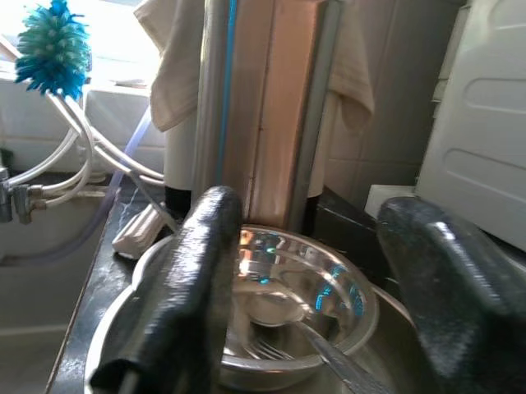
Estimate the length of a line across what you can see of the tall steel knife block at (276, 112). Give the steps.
Physical size: about 10.7 cm
Edges: (198, 106), (321, 116)
Apparent size = sqrt((321 - 198)^2 + (116 - 106)^2) = 123 px
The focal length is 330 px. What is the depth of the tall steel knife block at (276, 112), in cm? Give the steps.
Distance = focal length * physical size / apparent size = 330 * 10.7 / 123 = 28.7 cm
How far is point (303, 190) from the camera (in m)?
0.31
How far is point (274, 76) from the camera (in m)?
0.27
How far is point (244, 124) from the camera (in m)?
0.28
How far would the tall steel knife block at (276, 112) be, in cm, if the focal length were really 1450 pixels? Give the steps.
Distance = focal length * physical size / apparent size = 1450 * 10.7 / 123 = 126.1 cm
